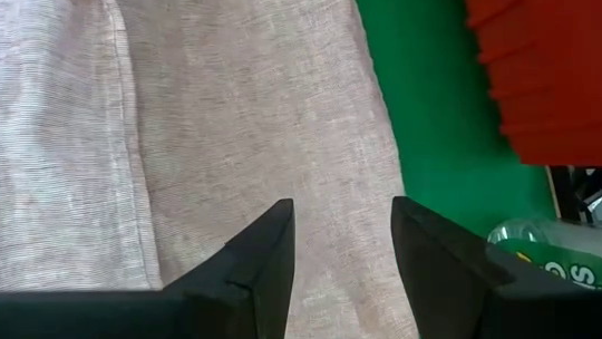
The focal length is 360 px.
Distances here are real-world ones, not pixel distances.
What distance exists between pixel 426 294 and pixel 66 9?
0.746 ft

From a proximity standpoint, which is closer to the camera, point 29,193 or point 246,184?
point 29,193

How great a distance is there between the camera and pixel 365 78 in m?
0.29

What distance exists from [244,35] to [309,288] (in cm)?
19.8

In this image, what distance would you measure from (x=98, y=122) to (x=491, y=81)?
0.32 m

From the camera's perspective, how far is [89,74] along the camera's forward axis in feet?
0.64

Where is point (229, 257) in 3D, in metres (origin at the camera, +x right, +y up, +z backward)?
(-0.014, -0.017, -0.070)

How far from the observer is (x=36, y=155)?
183mm

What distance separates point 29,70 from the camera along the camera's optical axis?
187 mm

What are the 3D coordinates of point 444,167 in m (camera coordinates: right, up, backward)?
(0.129, 0.002, -0.321)

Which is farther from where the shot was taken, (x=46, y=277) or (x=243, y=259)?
(x=46, y=277)

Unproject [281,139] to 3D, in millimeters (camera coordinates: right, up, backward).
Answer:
(-15, 23, -280)

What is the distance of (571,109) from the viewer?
0.24m

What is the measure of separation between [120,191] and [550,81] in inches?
11.42

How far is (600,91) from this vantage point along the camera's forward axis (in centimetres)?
21.9

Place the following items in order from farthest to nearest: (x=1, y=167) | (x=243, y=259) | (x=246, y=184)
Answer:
1. (x=246, y=184)
2. (x=1, y=167)
3. (x=243, y=259)

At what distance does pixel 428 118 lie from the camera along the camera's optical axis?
0.32 meters

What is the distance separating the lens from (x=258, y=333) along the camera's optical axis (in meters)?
0.06

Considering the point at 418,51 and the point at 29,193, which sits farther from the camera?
the point at 418,51

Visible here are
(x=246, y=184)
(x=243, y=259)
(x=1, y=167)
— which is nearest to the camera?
(x=243, y=259)

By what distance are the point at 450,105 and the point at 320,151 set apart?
0.13 metres

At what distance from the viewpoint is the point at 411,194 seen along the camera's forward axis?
315 millimetres

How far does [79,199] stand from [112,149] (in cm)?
3.0
